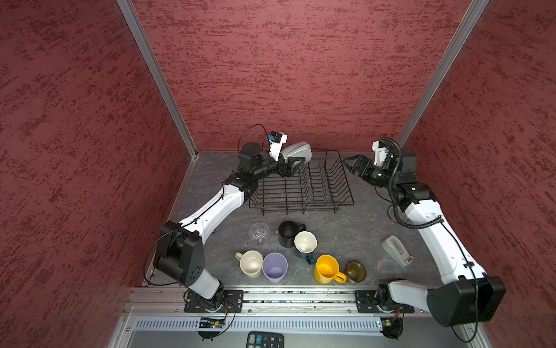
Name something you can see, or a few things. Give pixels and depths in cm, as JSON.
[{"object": "clear glass cup", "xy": [259, 233], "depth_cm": 91.5}]
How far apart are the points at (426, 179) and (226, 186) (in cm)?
93.0
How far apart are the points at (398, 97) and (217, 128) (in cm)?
93.0
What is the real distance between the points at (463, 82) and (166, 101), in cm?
125.3
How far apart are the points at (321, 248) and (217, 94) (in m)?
0.84
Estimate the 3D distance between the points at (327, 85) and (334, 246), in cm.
71.1
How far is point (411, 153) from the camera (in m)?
0.57
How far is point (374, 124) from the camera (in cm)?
112.6
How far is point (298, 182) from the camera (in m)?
1.09
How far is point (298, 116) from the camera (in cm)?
107.3
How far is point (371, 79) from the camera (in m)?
0.93
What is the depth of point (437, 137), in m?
0.93
